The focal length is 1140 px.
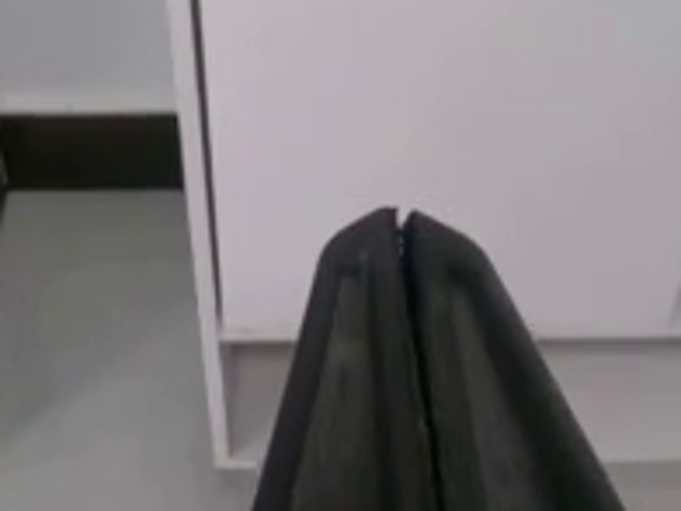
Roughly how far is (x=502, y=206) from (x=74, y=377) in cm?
37.9

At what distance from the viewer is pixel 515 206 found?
24.22 inches

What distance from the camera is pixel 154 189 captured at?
3.173ft

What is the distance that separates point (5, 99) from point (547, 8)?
1.732 ft

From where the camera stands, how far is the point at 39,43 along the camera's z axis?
0.875 meters

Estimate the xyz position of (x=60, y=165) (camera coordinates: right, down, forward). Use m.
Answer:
(-0.235, -0.075, 0.948)

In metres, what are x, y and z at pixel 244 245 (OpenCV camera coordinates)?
(-0.053, -0.006, 0.627)

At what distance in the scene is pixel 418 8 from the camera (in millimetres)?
522

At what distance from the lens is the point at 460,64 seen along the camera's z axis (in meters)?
0.546

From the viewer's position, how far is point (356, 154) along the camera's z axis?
58.4 centimetres

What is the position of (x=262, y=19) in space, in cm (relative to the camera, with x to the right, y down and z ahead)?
(-3.6, -10.8, 52.3)

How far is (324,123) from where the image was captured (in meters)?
0.568

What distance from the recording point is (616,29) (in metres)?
0.536

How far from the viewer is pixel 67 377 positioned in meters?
0.836
